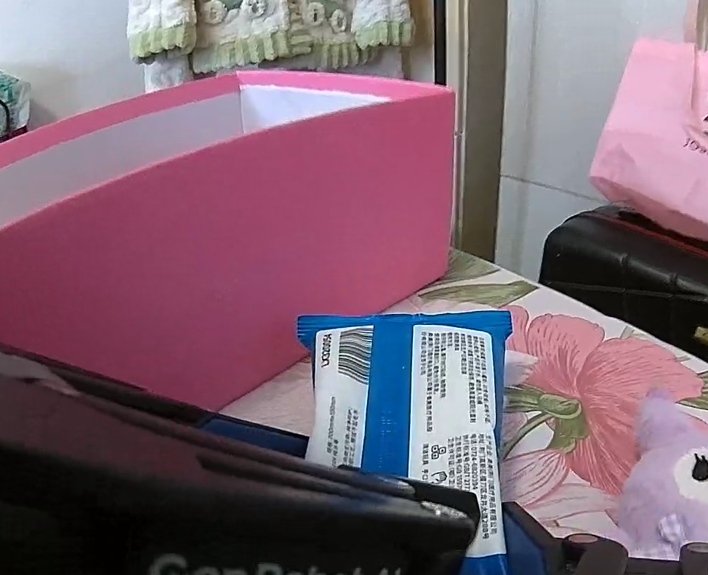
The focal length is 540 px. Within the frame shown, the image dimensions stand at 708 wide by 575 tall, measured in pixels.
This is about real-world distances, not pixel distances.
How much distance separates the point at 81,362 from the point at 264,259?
82 mm

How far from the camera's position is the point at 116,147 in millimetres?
344

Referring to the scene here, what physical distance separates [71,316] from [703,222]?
708 millimetres

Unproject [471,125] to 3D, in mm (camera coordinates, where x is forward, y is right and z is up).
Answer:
(1139, 249, 363)

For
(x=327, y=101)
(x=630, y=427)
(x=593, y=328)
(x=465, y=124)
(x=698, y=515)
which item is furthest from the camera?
(x=465, y=124)

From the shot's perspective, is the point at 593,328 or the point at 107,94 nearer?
the point at 593,328

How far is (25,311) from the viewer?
147 millimetres

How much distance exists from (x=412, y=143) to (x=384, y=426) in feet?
0.504

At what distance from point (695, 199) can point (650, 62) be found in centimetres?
21.9

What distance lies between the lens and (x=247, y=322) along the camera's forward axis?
0.717 feet

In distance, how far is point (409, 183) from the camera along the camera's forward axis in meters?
0.265

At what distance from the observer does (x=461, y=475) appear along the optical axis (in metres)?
0.131

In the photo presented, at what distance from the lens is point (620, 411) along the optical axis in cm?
20.7

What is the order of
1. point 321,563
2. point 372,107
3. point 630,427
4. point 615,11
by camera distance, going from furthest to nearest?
point 615,11, point 372,107, point 630,427, point 321,563

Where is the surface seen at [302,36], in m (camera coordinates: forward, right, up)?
(0.962, -0.104, 0.487)

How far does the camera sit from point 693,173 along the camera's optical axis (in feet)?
2.000

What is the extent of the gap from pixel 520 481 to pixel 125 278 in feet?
0.512

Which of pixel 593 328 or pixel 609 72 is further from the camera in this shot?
pixel 609 72

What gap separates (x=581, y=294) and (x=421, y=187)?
0.528 metres

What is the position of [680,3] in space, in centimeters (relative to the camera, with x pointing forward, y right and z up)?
(63.6, 47.2, 46.5)

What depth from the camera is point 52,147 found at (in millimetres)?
309

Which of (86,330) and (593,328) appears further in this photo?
(593,328)

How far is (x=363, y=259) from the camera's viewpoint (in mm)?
258
